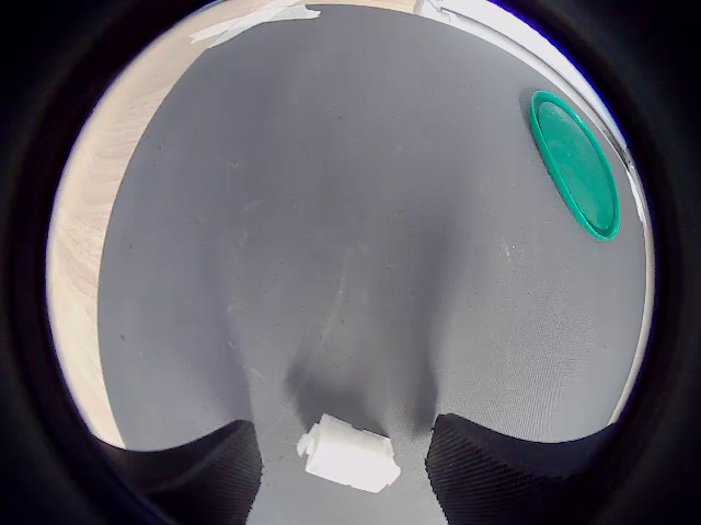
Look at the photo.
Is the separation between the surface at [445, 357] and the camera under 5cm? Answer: No.
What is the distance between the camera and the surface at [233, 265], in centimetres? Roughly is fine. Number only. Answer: 9
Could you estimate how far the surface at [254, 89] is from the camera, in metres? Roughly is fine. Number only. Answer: 0.09
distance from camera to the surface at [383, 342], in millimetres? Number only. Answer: 88
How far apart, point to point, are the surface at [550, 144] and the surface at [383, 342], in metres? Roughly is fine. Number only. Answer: 0.11
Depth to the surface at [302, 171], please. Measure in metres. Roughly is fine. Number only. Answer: 0.09
